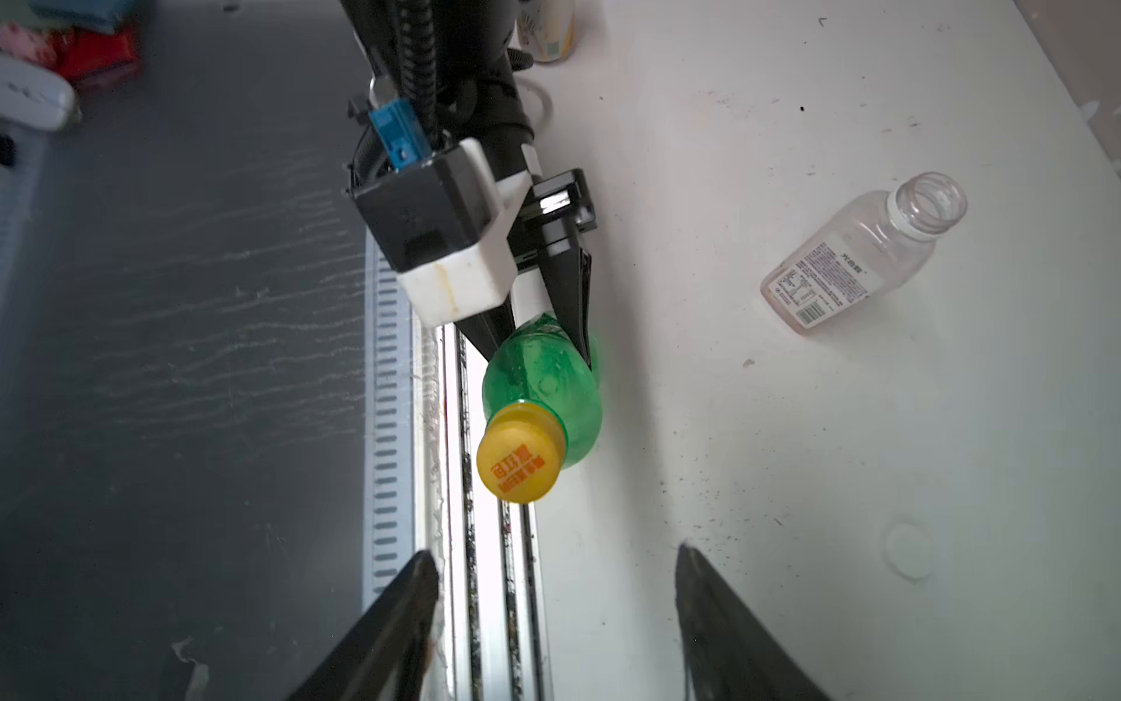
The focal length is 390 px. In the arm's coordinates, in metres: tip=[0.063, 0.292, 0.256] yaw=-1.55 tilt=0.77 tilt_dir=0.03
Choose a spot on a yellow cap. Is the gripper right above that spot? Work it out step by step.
Yellow cap: at (519, 458)
Going straight down, the gripper lands at: (563, 506)
Offset right in the picture ~ -0.013 m
Offset up in the picture ~ 0.025 m
Picture right, in the arm's axes = (cos(yaw), sin(yaw)) = (cos(-1.55), sin(-1.55)) = (0.021, -1.000)
Picture up, in the arm's axes = (-sin(yaw), cos(yaw)) = (1.000, 0.021)
Move = offset right * picture right + offset up * picture up = -0.013 * (0.021, -1.000) + 0.025 * (1.000, 0.021) = (0.025, 0.014) m
Target = tip + move = (0.063, 0.292) + (0.025, 0.014) = (0.088, 0.306) m
Distance to move = sqrt(0.025**2 + 0.014**2) = 0.029 m
Lined up (within 0.02 m)? 0.029 >= 0.02, so no
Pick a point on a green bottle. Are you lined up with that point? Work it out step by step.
Green bottle: at (543, 407)
Going straight down, the gripper lands at: (563, 506)
Offset right in the picture ~ -0.007 m
Offset up in the picture ~ 0.043 m
Picture right, in the arm's axes = (cos(yaw), sin(yaw)) = (cos(-1.55), sin(-1.55)) = (0.021, -1.000)
Picture up, in the arm's axes = (-sin(yaw), cos(yaw)) = (1.000, 0.021)
Move = offset right * picture right + offset up * picture up = -0.007 * (0.021, -1.000) + 0.043 * (1.000, 0.021) = (0.043, 0.008) m
Target = tip + move = (0.063, 0.292) + (0.043, 0.008) = (0.106, 0.300) m
Distance to move = sqrt(0.043**2 + 0.008**2) = 0.044 m
Lined up (within 0.02 m)? 0.044 >= 0.02, so no
